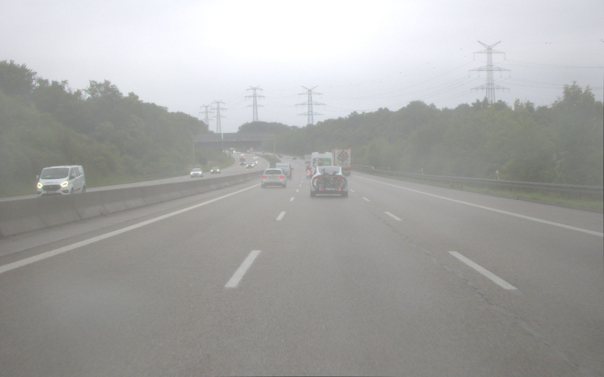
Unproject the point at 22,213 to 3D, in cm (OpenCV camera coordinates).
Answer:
(-639, 66, 2484)

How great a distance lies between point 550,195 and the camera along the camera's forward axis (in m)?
46.8

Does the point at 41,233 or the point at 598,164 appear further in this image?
the point at 598,164

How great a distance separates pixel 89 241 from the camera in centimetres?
2187

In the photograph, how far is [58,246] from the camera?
67.0ft

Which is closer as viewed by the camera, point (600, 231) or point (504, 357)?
point (504, 357)

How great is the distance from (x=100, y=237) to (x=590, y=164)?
38.9 meters

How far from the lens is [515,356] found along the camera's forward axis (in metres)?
8.81

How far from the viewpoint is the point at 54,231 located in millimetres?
25405

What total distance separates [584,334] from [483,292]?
3472 millimetres

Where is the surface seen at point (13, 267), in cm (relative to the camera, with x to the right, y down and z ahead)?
(-434, 124, 1636)

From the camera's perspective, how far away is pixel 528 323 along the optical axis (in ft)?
35.1

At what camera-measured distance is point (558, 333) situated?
9.99 metres

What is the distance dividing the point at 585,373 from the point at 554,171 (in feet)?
185

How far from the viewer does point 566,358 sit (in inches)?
342

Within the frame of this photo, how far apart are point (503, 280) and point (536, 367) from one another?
627 centimetres

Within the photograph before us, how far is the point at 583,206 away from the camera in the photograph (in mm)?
39479

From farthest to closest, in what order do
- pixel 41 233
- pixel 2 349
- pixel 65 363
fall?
pixel 41 233, pixel 2 349, pixel 65 363

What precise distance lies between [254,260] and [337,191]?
34825 mm

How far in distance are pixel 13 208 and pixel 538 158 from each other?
48468mm

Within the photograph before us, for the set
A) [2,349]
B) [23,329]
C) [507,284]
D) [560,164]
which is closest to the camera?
[2,349]

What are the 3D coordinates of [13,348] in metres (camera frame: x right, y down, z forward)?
(-2.43, 1.39, 9.15)
